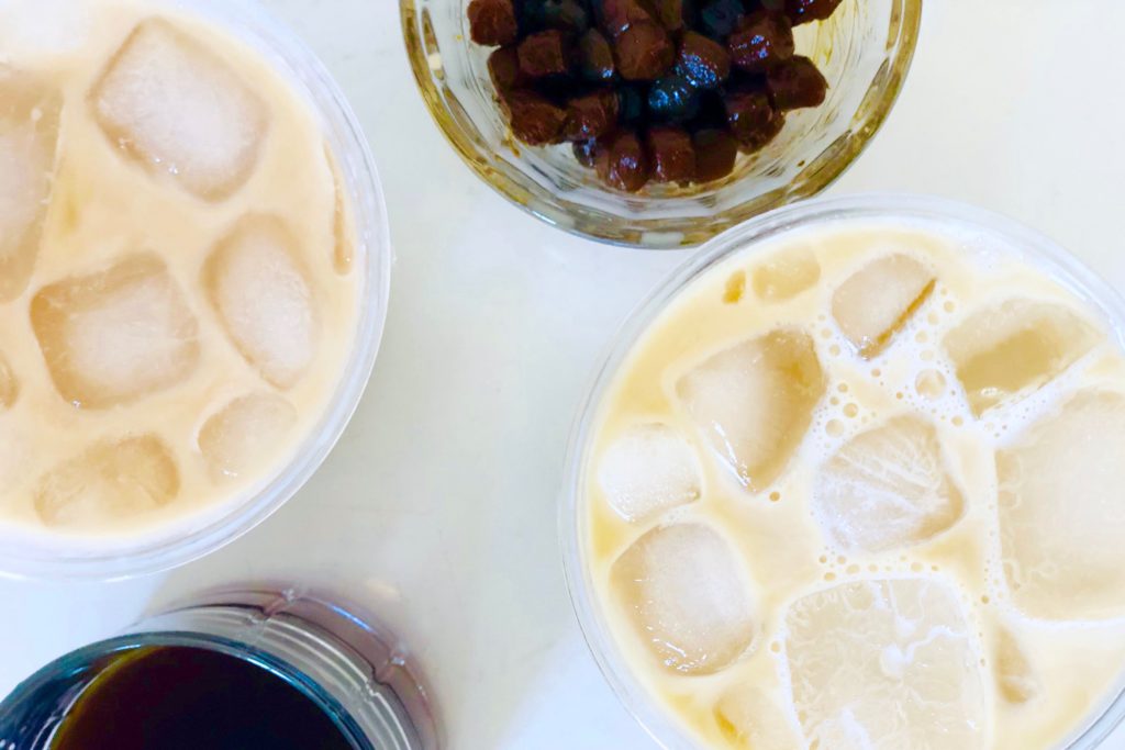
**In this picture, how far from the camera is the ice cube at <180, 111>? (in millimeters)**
Around 245 mm.

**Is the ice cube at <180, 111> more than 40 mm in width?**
No.

